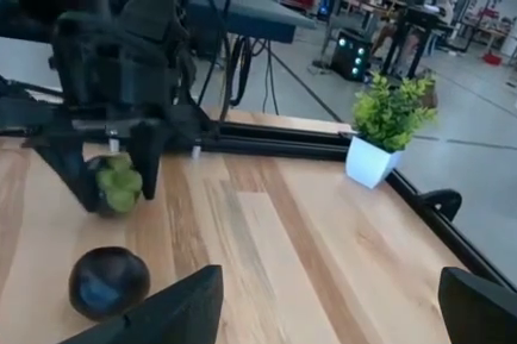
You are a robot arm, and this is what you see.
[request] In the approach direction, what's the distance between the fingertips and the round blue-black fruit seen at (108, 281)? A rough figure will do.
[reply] 15 centimeters
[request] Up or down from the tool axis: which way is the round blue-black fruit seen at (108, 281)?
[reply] Down
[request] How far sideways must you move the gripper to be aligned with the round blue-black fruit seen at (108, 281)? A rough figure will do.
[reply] Left 15 centimeters
